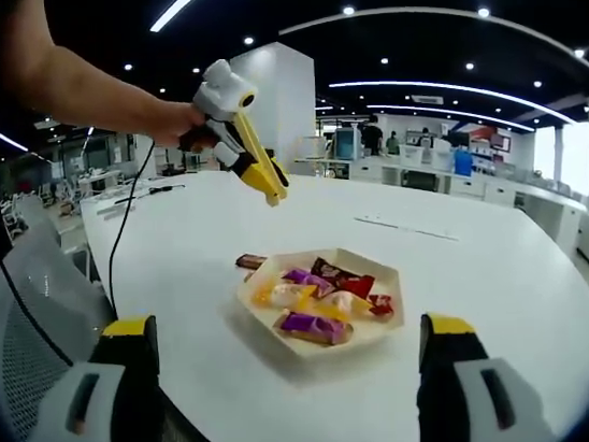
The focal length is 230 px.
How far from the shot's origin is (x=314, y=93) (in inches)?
133.44

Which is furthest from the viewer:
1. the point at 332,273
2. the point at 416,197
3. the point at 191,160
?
the point at 191,160

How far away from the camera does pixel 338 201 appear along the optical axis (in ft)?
2.620

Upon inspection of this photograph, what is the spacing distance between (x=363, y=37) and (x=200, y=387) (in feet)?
13.481

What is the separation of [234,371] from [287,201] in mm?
665

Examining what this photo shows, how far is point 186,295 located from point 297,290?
16.7 centimetres

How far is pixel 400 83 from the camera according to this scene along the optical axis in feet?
12.936

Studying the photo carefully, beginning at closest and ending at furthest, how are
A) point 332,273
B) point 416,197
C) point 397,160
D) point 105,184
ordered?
point 332,273 < point 416,197 < point 397,160 < point 105,184

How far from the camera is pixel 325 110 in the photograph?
5.532 meters

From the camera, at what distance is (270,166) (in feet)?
1.037

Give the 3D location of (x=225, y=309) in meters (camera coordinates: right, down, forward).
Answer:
(-0.092, 0.118, 0.275)

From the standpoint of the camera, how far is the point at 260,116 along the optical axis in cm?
296.5

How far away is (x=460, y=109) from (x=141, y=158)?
29.711 feet

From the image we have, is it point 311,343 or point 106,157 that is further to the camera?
point 106,157

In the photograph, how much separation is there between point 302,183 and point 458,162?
1.941 meters

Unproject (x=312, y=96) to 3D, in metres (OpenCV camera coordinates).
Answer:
(0.306, -2.088, 3.371)

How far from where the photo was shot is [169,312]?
0.257m

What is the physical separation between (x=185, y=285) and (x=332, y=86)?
18.749ft

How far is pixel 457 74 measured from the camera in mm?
2981

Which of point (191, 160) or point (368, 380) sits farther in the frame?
point (191, 160)

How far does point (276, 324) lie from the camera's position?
0.238 meters

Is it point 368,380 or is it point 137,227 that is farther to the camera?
point 137,227

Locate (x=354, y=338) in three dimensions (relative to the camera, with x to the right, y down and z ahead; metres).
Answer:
(0.066, 0.129, 0.219)
